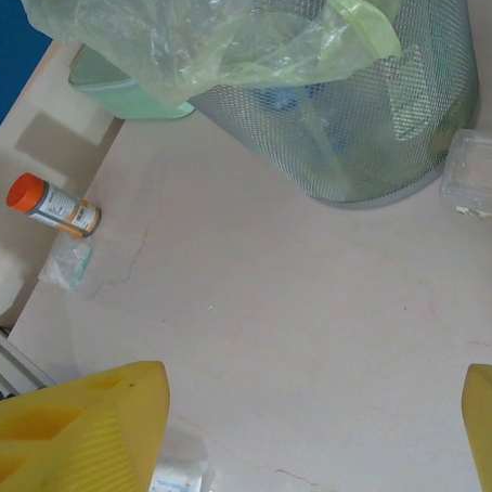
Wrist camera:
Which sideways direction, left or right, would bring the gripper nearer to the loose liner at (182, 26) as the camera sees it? left
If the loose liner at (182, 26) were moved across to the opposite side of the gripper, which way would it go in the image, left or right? right
